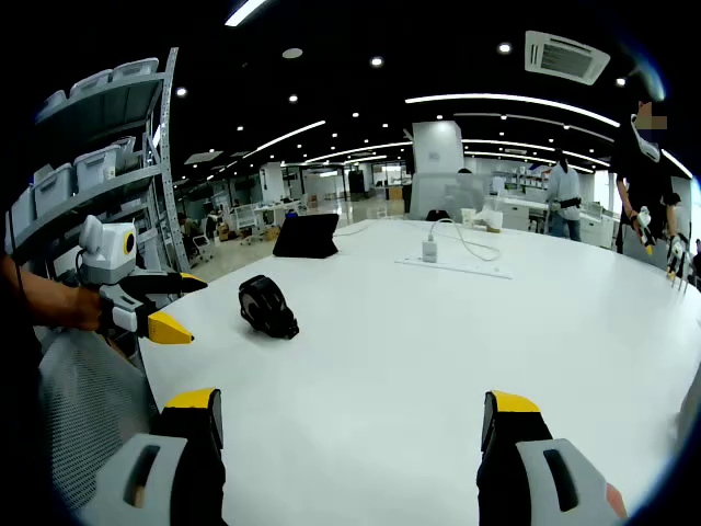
Does the spot at (397, 276) or the spot at (393, 255) sit farther from the camera?

the spot at (393, 255)

camera to the spot at (218, 359) distance pls

28.9 centimeters

Please identify which of the spot at (238, 175) and the spot at (426, 432) is nearest the camera.

the spot at (426, 432)

Tell me how far into the scene the spot at (360, 214) sits, measured from the camera.

484.0 centimeters

Please tell me the depth of the spot at (402, 242) as seen from the camera.

75.6 centimeters

Can you measure the spot at (426, 432) to the spot at (397, 276)?

36.5 centimeters

